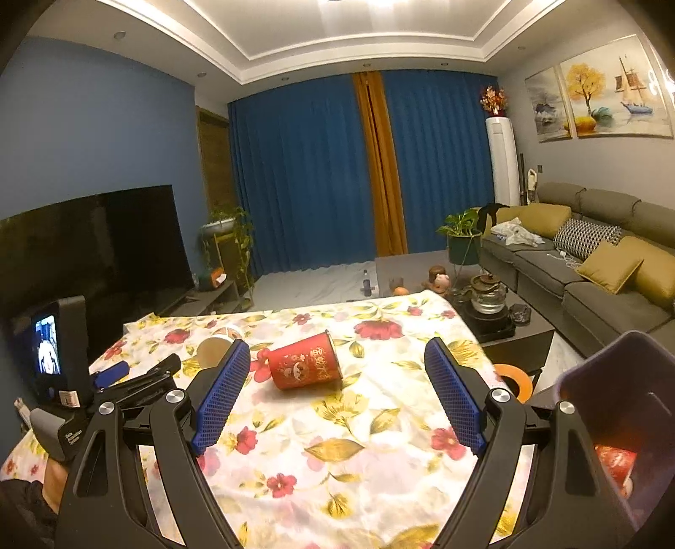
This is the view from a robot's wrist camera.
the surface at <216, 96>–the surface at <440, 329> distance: 342.1 centimeters
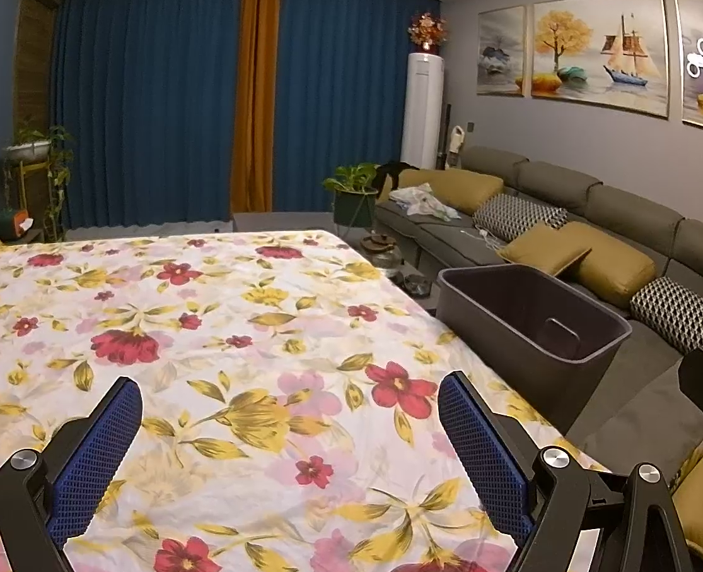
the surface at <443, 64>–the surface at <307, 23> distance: 131.0 centimeters
